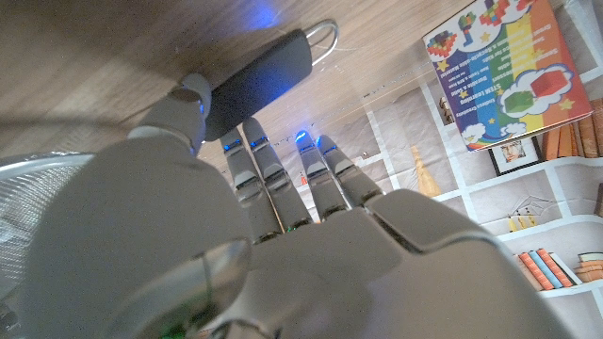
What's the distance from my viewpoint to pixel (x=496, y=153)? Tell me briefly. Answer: Estimated at 22.2 in.
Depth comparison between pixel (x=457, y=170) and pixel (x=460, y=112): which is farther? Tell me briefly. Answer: That's pixel (x=457, y=170).
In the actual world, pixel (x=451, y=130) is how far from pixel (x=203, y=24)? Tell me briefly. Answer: Somewhere around 26.9 in.
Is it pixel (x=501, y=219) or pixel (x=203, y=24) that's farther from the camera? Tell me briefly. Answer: Pixel (x=501, y=219) lies farther out.
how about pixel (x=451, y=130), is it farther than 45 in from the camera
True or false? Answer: False.
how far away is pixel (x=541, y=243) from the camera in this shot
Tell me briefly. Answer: Around 21.7 in.
